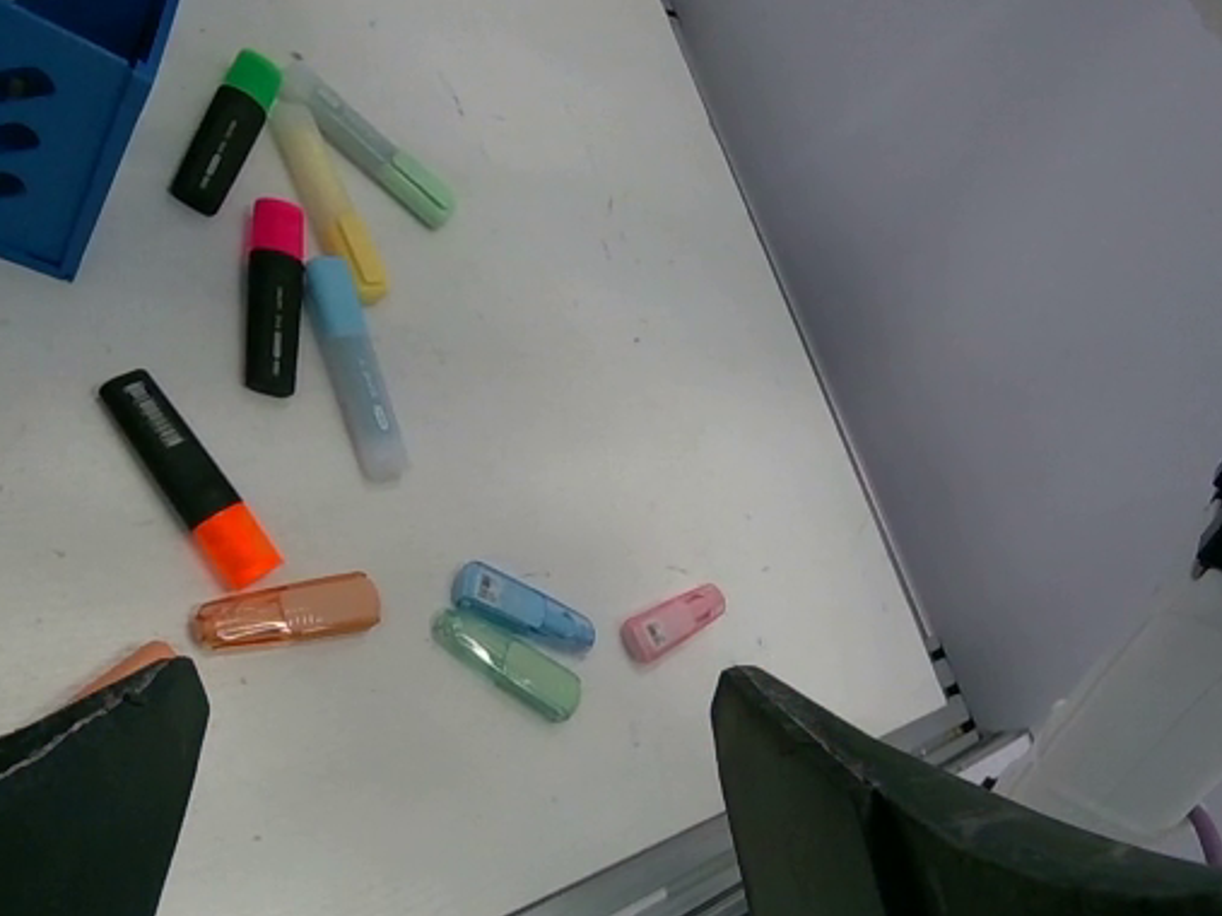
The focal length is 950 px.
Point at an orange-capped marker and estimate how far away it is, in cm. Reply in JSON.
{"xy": [235, 545], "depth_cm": 40.5}
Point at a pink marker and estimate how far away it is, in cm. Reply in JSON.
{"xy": [668, 623], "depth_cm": 54.1}
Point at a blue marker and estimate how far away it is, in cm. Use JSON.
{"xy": [492, 594], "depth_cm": 47.6}
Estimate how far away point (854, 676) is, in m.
0.644
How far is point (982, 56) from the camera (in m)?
0.677
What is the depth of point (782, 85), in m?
0.792
